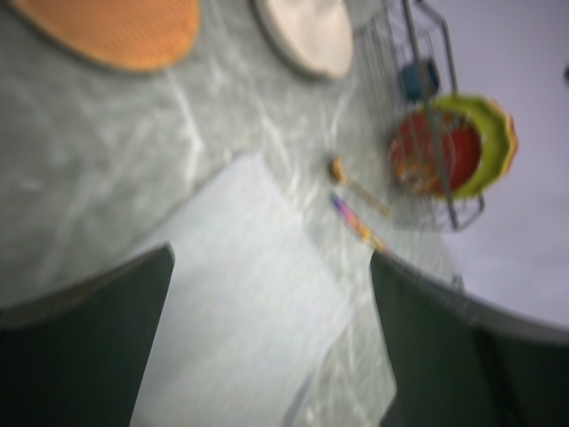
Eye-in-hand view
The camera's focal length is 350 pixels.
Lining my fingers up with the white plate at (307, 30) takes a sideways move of 1.3 in to the right.
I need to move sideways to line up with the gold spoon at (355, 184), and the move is 4.6 in to the right.
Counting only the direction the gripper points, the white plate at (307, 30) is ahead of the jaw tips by 16.6 in.
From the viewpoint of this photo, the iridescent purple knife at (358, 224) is 21.4 in away.
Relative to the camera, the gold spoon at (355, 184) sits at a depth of 22.0 in.
